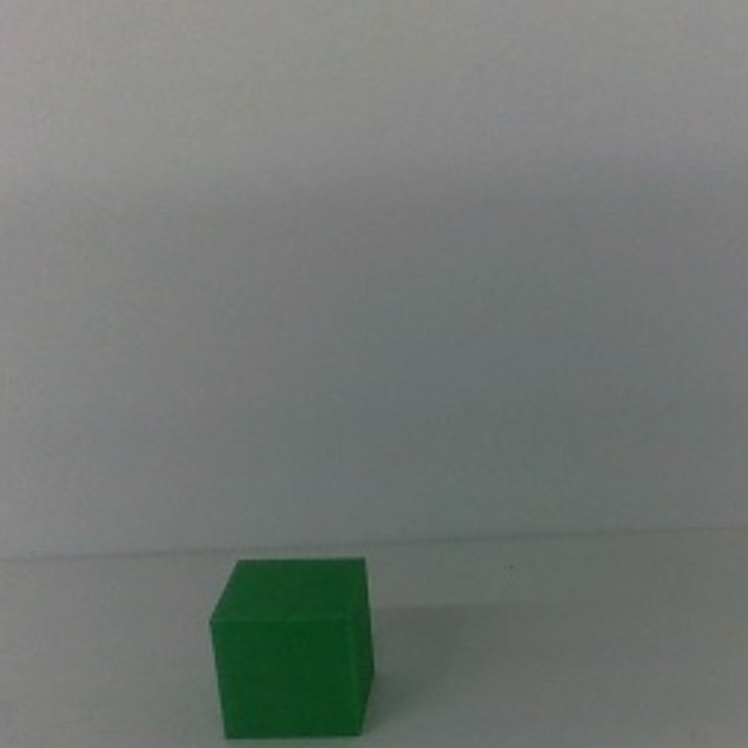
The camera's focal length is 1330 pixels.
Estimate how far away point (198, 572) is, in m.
0.634
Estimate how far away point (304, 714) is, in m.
0.492
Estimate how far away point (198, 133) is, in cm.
59.0
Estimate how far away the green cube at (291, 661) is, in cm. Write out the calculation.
Real size ≈ 6.7 cm
Opposite edges: (291, 560), (291, 737)
Apparent size = 737 - 560 = 177 px
Depth = focal length × real size / apparent size = 1330 × 6.7 / 177 = 50.3 cm
